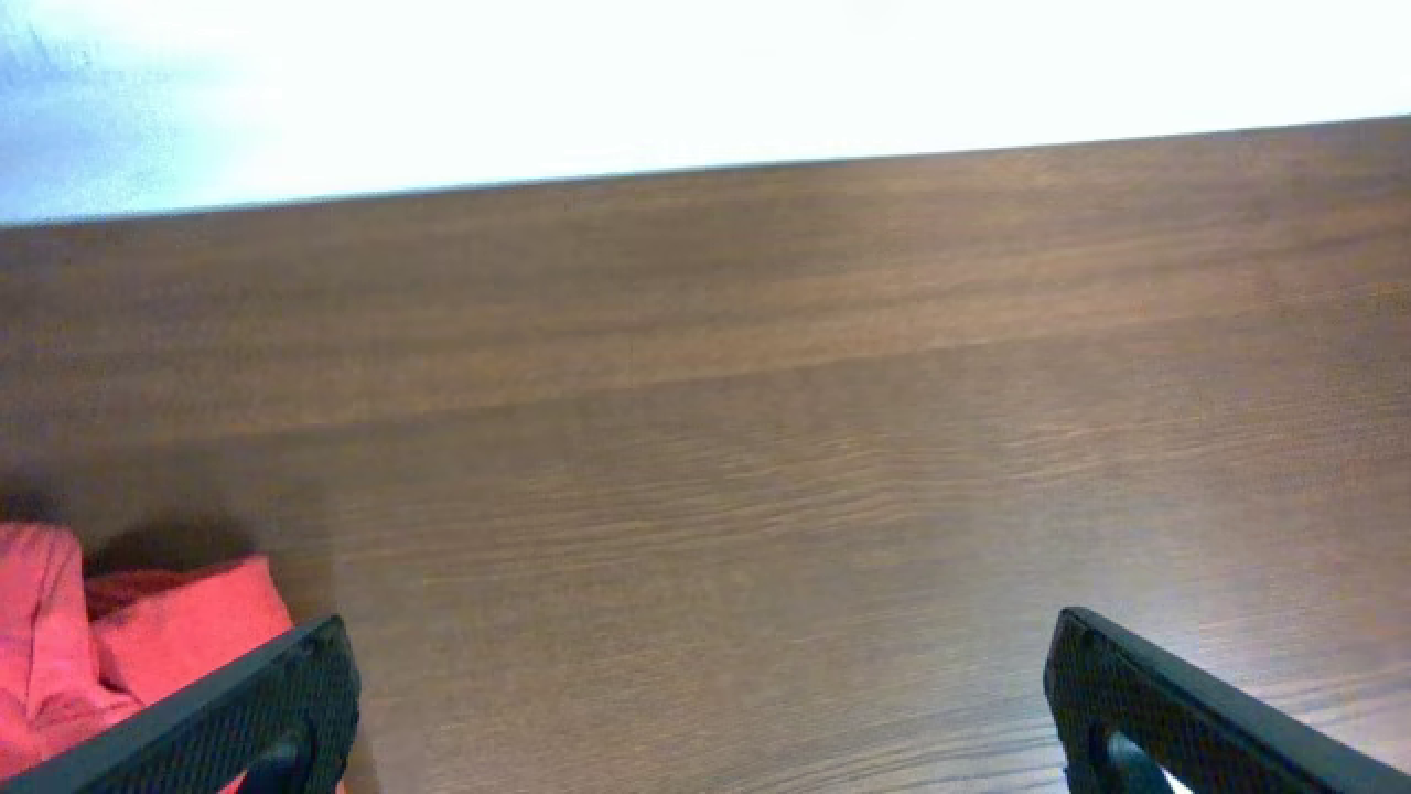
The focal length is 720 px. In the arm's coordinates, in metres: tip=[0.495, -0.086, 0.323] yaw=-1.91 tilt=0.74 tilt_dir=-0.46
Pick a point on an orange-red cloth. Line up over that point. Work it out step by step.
Orange-red cloth: at (104, 647)
Where the gripper would land: (637, 613)
Gap right in the image ≈ -0.251 m
Gap up in the image ≈ -0.019 m
Image right, in the arm's axes = (cos(yaw), sin(yaw)) = (cos(-1.91), sin(-1.91)) = (-0.333, -0.943)
Image up, in the arm's axes = (-sin(yaw), cos(yaw)) = (0.943, -0.333)
Move = gap right × image right + gap up × image up = -0.251 × (-0.333, -0.943) + (-0.019) × (0.943, -0.333) = (0.066, 0.243) m
Goal = tip + move = (0.495, -0.086) + (0.066, 0.243) = (0.561, 0.157) m
Distance to move = √(0.066² + 0.243²) = 0.252 m
Lined up already (within 0.02 m)? 0.252 ≥ 0.02, so no
